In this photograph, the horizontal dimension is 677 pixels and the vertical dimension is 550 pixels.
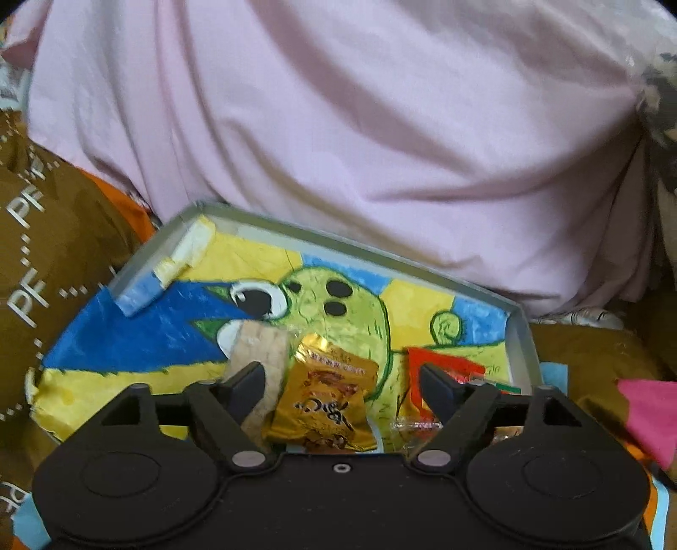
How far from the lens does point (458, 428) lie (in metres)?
0.071

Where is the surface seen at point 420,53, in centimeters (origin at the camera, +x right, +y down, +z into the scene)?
(7.1, -21.7, 22.2)

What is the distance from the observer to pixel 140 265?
0.710 ft

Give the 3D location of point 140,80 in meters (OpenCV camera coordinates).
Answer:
(-0.186, -0.195, 0.197)

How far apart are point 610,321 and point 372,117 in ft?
1.108

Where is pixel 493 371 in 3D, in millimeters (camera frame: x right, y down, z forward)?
(140, 73, 263)

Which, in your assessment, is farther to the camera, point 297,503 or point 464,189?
point 464,189

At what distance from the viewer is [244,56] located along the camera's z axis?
0.216m

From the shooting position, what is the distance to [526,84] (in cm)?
23.4

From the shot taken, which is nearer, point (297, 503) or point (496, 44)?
point (297, 503)

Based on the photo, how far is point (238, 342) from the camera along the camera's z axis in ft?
0.642

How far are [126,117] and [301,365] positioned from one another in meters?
0.276

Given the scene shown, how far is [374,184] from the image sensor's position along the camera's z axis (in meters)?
0.264

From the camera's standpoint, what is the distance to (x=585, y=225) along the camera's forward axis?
299 millimetres

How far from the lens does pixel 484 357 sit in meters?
0.273

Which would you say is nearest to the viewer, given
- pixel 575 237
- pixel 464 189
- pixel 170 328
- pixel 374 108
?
pixel 170 328

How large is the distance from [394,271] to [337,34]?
0.229 meters

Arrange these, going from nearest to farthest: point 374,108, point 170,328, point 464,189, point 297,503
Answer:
1. point 297,503
2. point 170,328
3. point 374,108
4. point 464,189

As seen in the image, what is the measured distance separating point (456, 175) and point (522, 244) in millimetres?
108

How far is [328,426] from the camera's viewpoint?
163 millimetres

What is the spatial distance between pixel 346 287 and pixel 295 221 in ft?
0.254

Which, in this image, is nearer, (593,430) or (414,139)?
(593,430)

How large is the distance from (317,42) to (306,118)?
74 millimetres
